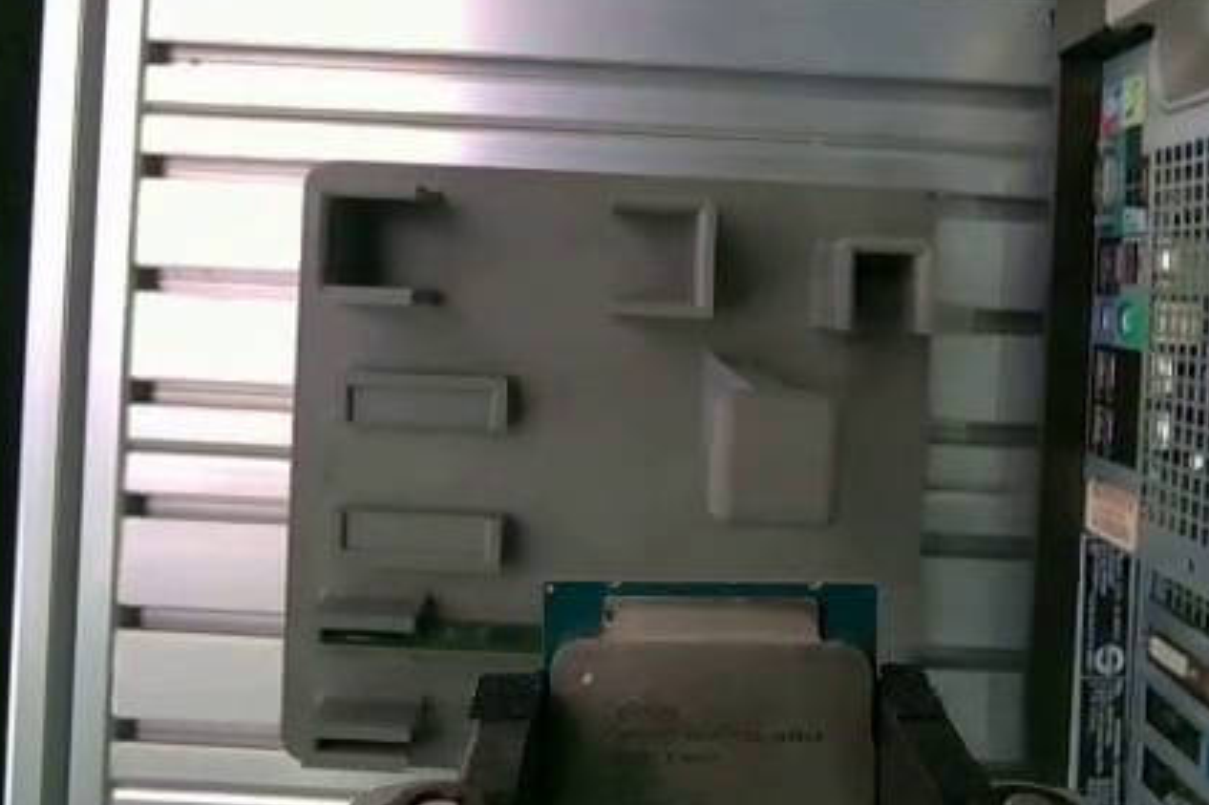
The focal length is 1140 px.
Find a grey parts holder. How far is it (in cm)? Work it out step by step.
Location: (571, 376)
Edges: (292, 462), (922, 486)
Apparent size = sqrt((922 - 292)**2 + (486 - 462)**2) = 630 px
True size ~ 21.8 cm
Distance from the camera = focal length * true size / apparent size = 1140 * 21.8 / 630 = 39.4 cm
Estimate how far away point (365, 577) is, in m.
0.39
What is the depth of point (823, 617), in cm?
16.1
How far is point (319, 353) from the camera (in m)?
0.39
